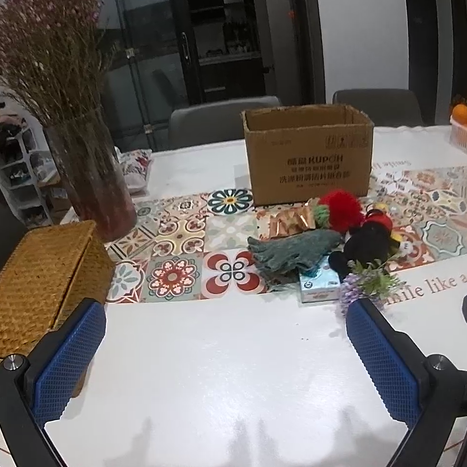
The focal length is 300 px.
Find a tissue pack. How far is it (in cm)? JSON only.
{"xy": [317, 286], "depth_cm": 35.5}
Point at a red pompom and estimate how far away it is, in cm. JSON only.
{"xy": [341, 207], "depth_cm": 42.4}
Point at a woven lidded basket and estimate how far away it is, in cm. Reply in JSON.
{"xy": [41, 289], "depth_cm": 32.3}
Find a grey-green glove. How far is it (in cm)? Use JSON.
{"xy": [291, 255], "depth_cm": 37.5}
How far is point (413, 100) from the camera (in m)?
0.872
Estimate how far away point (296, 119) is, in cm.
60.2
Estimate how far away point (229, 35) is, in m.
2.952
